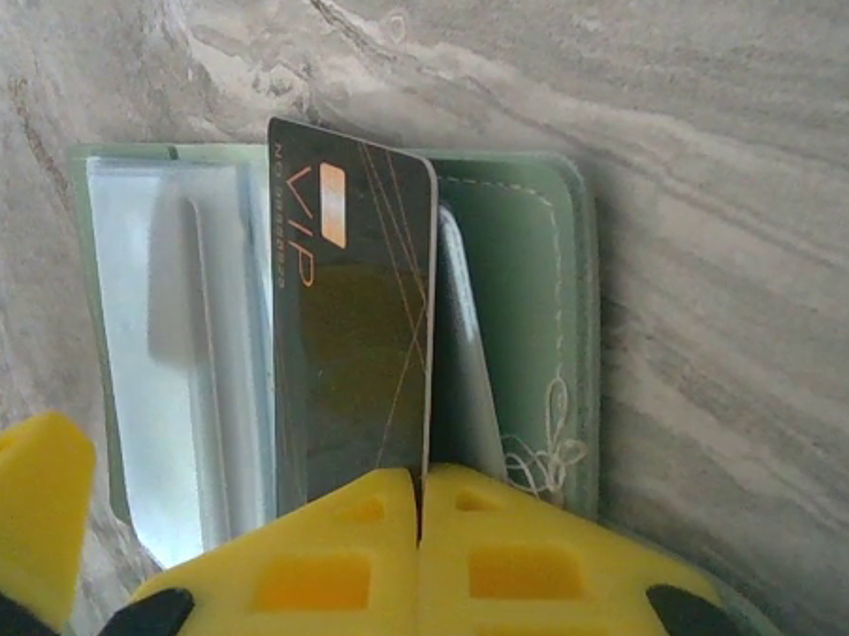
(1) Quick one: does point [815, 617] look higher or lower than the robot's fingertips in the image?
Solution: lower
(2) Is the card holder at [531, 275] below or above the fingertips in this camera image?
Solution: above
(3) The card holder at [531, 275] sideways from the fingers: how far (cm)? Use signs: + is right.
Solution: 1.3
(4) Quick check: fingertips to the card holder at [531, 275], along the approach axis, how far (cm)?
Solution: 0.5
